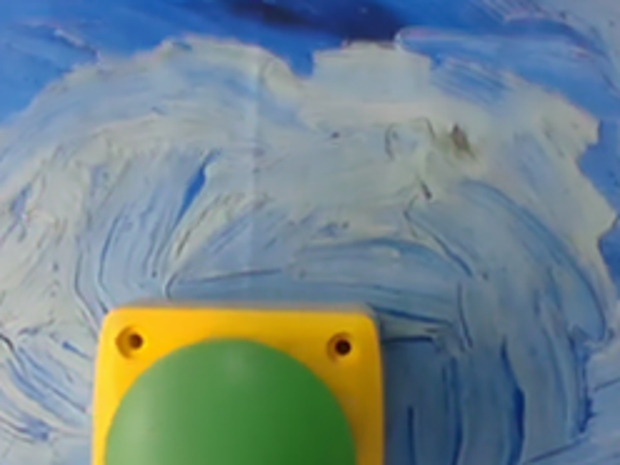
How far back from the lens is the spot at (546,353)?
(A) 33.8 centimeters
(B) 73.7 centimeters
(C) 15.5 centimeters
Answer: A
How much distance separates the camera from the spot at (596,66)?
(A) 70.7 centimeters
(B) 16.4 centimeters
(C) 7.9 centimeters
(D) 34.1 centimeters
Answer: D
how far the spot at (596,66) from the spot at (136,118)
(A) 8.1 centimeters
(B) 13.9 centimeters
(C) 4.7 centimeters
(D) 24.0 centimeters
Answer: B
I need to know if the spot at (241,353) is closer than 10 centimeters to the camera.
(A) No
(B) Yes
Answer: A
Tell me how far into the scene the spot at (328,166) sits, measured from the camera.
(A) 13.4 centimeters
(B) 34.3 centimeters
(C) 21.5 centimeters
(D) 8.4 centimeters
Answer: B
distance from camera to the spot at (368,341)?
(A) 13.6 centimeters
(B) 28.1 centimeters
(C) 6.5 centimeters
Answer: B
